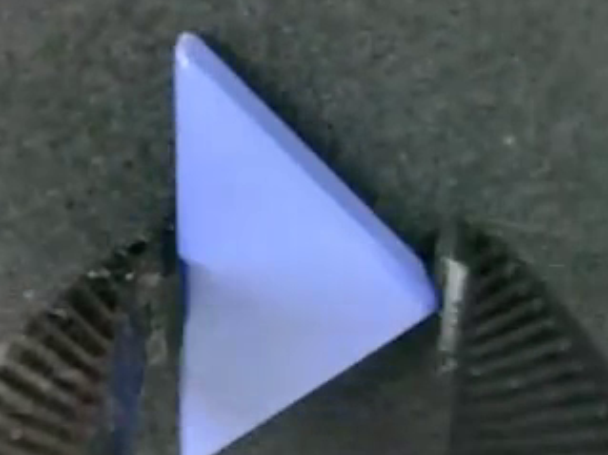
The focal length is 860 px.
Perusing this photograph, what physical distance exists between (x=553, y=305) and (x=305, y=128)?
0.04 metres

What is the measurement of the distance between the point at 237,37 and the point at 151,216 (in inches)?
1.11

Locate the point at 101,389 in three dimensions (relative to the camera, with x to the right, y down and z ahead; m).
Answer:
(-0.022, 0.018, 0.096)

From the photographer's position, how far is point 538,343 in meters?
0.10

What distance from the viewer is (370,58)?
10.6 centimetres

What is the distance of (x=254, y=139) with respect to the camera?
0.339 ft

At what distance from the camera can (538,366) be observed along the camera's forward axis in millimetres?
100

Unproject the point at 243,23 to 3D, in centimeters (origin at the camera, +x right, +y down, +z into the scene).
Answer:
(-0.7, -2.5, 10.3)

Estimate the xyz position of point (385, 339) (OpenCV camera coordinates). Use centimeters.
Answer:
(1.1, 1.5, 11.7)

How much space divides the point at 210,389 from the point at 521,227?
0.160 feet

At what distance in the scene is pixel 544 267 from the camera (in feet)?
0.41

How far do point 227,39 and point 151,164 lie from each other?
0.02 m

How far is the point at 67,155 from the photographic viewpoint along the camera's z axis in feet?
0.37

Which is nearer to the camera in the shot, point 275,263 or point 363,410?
point 275,263

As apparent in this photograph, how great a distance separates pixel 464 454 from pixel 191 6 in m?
0.06

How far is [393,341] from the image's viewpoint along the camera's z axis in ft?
0.43

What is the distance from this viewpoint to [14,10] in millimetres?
101

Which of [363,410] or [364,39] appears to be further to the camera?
[363,410]

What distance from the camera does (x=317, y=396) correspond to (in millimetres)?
135

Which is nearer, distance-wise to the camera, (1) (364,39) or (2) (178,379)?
(1) (364,39)
